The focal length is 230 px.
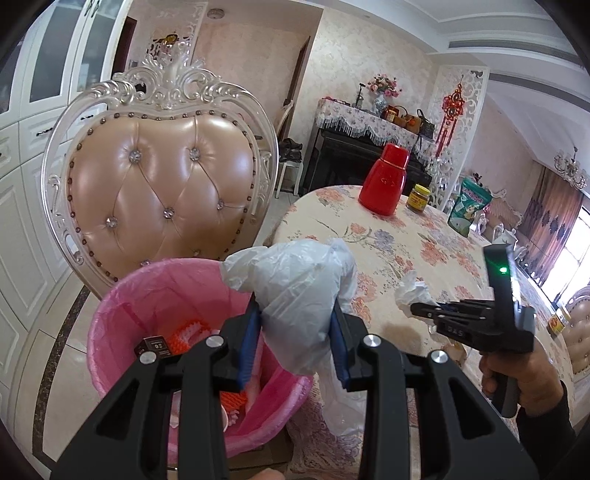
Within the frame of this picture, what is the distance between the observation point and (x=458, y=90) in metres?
1.755

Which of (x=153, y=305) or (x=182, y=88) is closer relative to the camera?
(x=153, y=305)

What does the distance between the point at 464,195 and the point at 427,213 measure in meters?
0.209

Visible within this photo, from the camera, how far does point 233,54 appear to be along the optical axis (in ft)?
8.899

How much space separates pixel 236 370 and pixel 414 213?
3.163 ft

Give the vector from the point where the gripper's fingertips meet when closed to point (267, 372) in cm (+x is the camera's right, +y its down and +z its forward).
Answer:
(-3.6, 14.3, 14.5)

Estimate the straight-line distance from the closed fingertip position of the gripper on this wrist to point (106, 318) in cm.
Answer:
21.6

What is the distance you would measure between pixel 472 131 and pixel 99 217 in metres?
2.995

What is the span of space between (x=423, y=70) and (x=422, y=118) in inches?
31.27

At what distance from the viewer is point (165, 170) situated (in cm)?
35.9

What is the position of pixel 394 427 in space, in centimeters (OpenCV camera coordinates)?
(2.6, 4.7, 4.0)

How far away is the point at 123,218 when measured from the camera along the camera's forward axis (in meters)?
0.336

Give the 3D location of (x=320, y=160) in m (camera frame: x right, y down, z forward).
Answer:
(0.286, -0.872, 2.275)

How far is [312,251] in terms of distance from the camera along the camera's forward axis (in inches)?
4.55

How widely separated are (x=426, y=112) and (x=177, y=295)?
3.451 m

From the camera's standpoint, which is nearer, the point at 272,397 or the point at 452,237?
the point at 272,397

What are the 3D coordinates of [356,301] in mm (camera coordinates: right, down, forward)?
(103, 95, 355)

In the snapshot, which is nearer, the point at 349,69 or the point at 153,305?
the point at 153,305

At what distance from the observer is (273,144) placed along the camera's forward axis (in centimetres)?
50.8

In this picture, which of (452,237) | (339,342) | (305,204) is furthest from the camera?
(452,237)

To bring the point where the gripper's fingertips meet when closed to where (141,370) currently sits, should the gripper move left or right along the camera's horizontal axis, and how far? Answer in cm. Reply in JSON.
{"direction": "left", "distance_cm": 5.2}

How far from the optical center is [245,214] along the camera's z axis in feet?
1.815

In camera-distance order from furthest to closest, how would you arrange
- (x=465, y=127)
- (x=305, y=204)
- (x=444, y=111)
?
(x=444, y=111)
(x=465, y=127)
(x=305, y=204)

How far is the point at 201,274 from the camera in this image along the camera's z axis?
287mm

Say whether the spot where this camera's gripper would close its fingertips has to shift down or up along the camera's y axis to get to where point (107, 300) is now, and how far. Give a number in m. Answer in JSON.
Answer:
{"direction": "down", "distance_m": 0.028}

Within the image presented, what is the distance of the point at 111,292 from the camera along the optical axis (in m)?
0.191

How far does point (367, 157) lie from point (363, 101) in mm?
793
